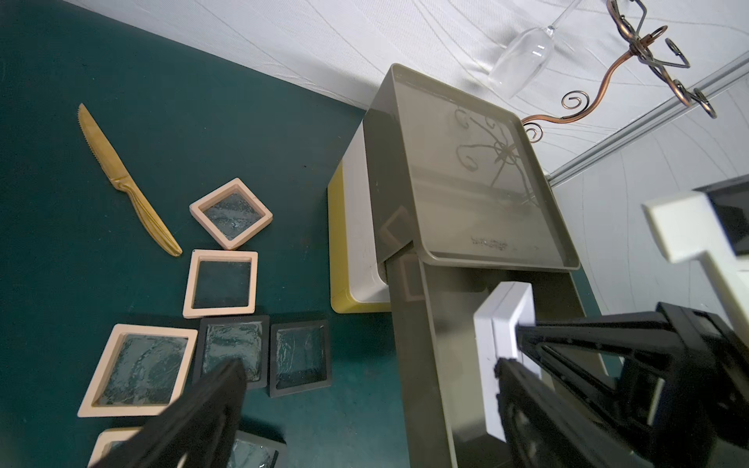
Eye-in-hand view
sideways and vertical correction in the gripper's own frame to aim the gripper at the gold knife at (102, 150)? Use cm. left by 31.8 cm, then up by 2.6 cm
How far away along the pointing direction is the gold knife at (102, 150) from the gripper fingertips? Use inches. 10.0 in
